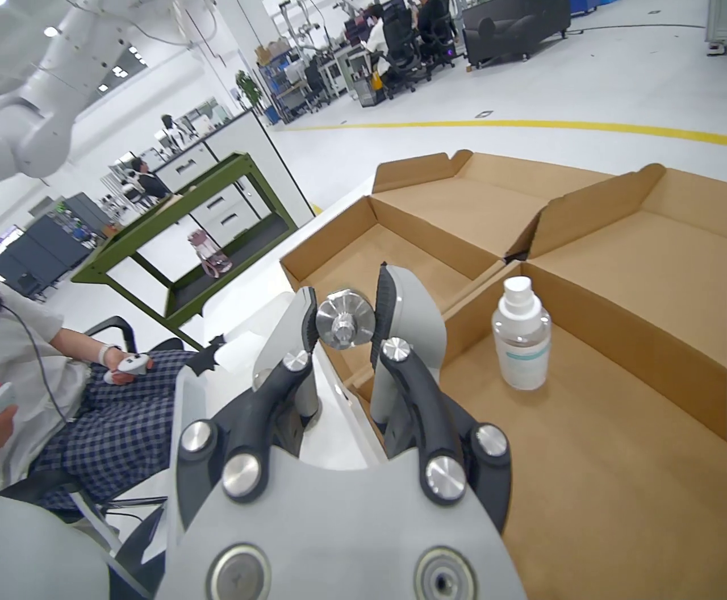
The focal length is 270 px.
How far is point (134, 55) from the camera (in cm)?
456.2
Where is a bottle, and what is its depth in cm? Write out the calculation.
Location: (522, 341)
Edge pixels: (493, 338), (550, 329)
Size in the image = √((550 − 493)² + (338 − 329)²) = 58 px
Actual size ≈ 4.0 cm
Depth = focal length × actual size ÷ size in the image = 270 × 4.0 ÷ 58 = 18.6 cm
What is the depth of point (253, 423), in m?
0.069
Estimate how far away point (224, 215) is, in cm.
181.3
